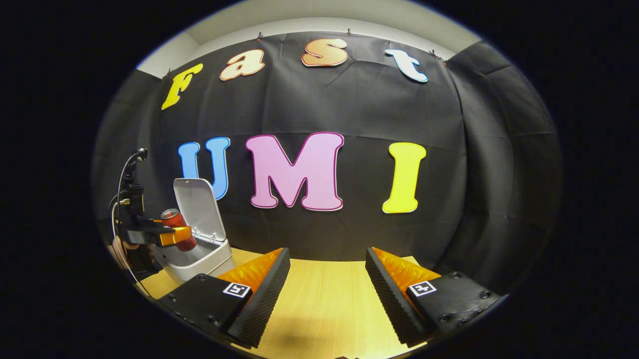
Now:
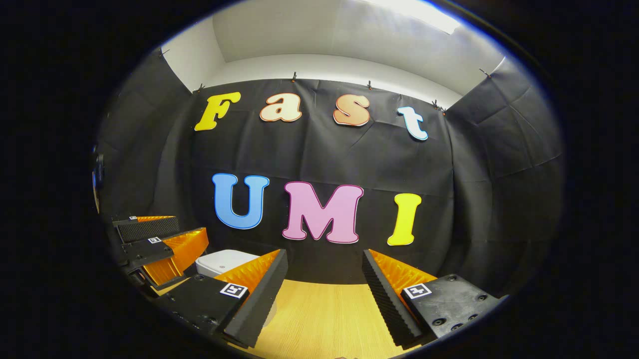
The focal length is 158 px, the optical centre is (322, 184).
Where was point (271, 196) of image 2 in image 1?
[234, 158]
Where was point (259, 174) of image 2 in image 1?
[220, 135]
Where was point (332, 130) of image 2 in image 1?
[300, 73]
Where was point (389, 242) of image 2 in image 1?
[385, 209]
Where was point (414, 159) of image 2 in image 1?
[412, 102]
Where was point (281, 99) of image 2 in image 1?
[243, 57]
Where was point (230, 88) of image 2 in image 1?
[194, 63]
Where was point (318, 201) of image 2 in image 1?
[285, 156]
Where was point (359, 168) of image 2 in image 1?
[336, 111]
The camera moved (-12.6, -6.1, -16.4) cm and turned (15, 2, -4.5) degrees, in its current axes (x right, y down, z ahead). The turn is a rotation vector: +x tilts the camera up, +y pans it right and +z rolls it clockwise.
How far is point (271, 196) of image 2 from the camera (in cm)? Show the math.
Match in image 1: (234, 158)
Lens distortion: too large to triangulate
Estimated depth: about 71.3 cm
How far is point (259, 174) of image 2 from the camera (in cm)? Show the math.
Match in image 1: (220, 135)
Lens distortion: too large to triangulate
Estimated depth: about 72.3 cm
